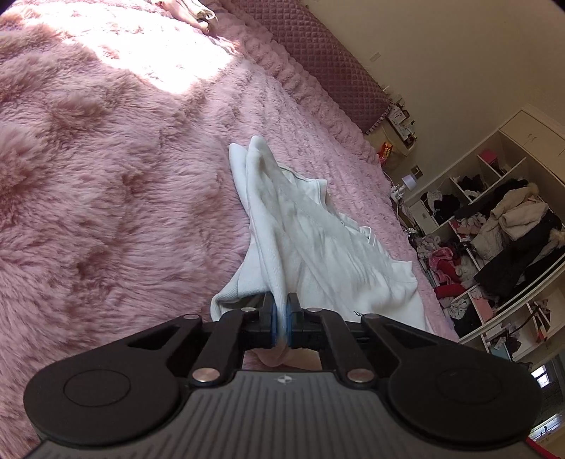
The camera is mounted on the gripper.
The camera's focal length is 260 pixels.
Farther one, the fluffy pink bedspread at (105, 176) or the surface at (385, 429)? -> fluffy pink bedspread at (105, 176)
camera to the surface at (469, 71) distance pls
Measure in cm. Digits only. -> 173
Can you tell me which is farther away, the surface at (472, 134) or the surface at (213, 52)? -> surface at (472, 134)
Depth order question: does the surface at (115, 91) come after the surface at (245, 53) going away from the camera? (Y/N) -> N
So how far away from us is the surface at (417, 134) in this picture in cm? Digits only. -> 226
Checking: how far is the fluffy pink bedspread at (105, 176) from the surface at (245, 53) in cm? Digits only. -> 130
